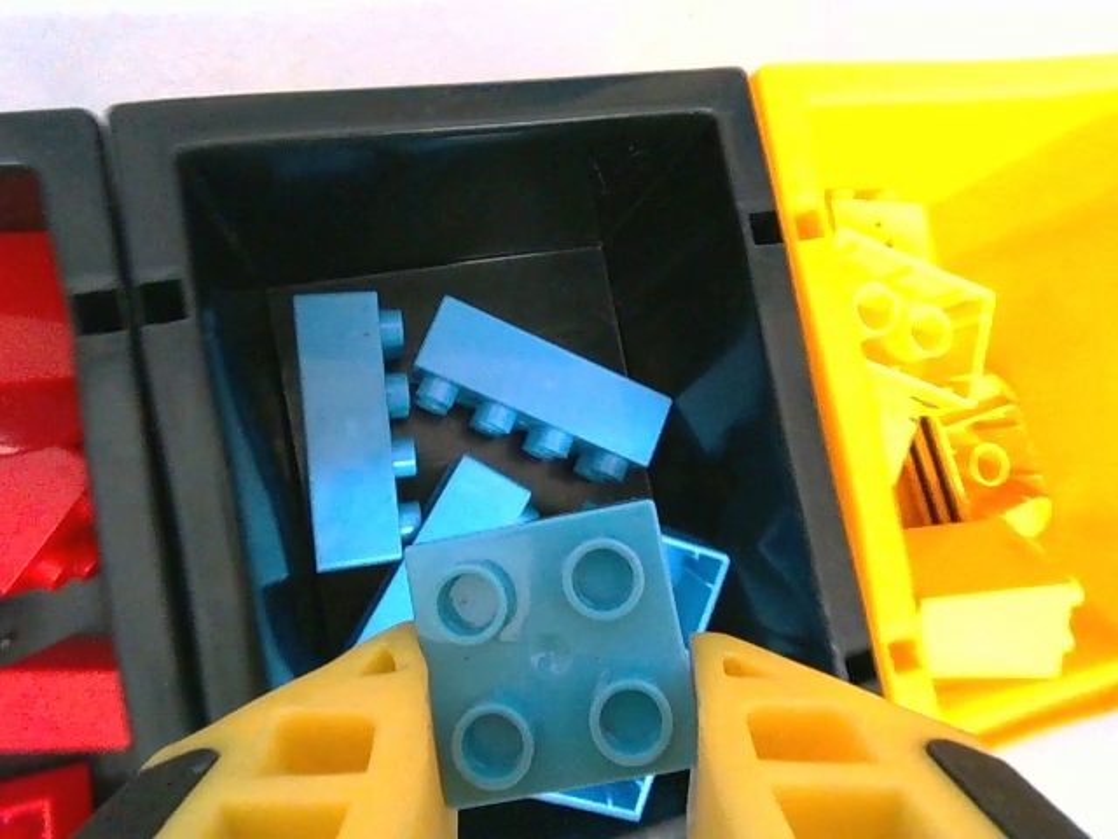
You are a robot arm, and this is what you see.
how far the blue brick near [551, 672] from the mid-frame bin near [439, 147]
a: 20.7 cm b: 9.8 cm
b
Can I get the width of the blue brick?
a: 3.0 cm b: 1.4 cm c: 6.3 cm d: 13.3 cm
a
